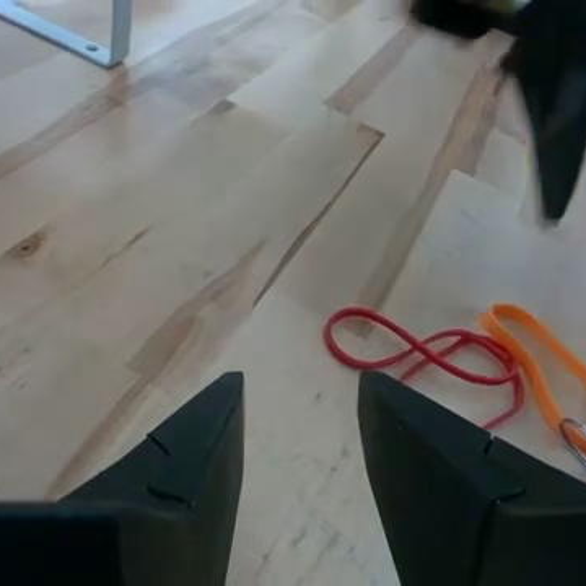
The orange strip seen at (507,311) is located 16.1 centimetres from the end effector's fingertips.
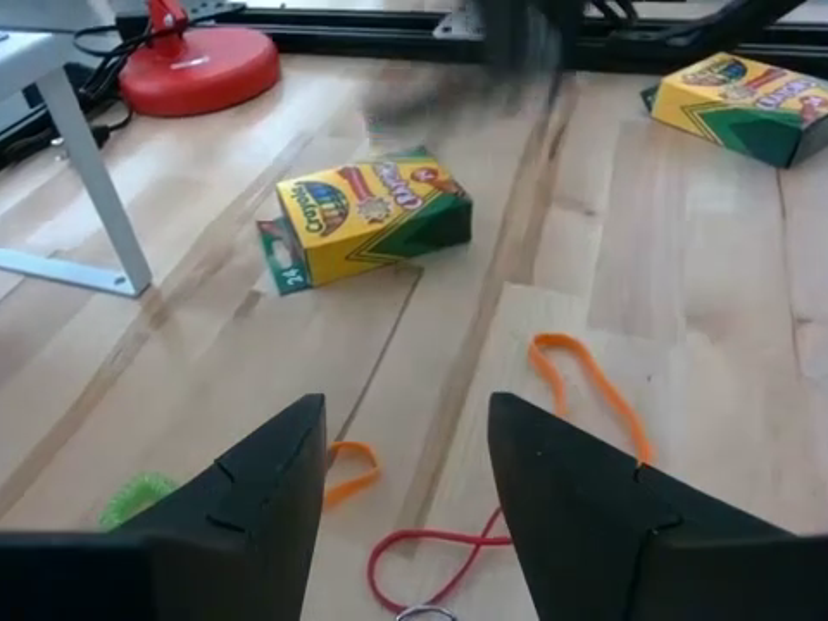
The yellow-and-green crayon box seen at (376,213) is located 21.0 centimetres from the end effector's fingertips.
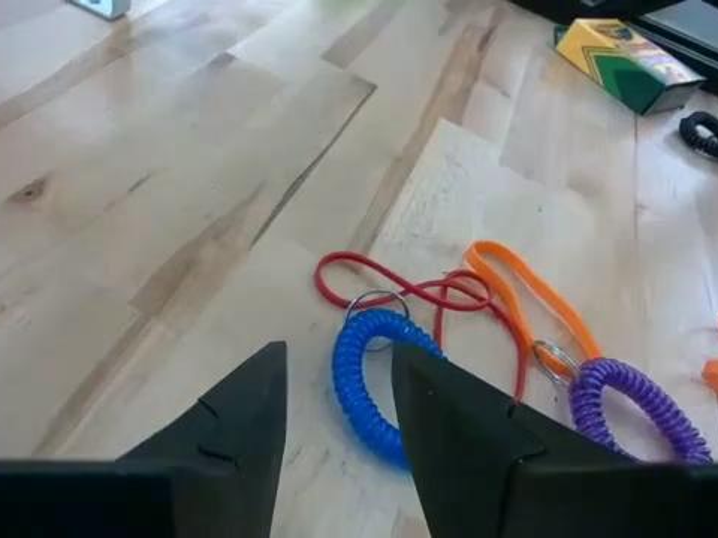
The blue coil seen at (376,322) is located 6.9 centimetres from the end effector's fingertips.
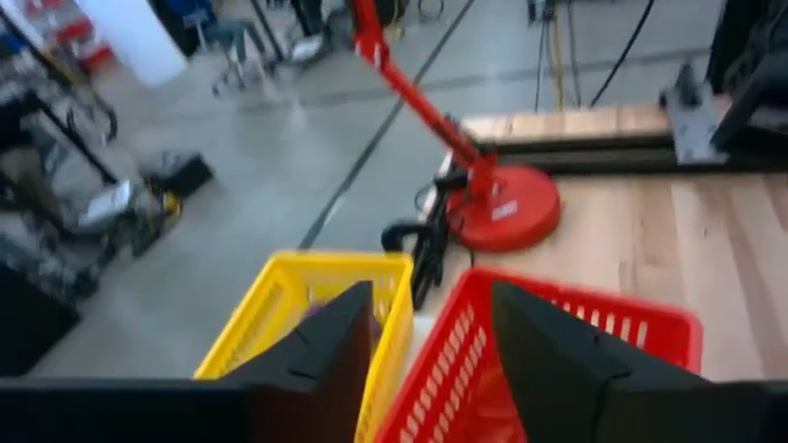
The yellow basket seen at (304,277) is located 19.6 centimetres from the end effector's fingertips.
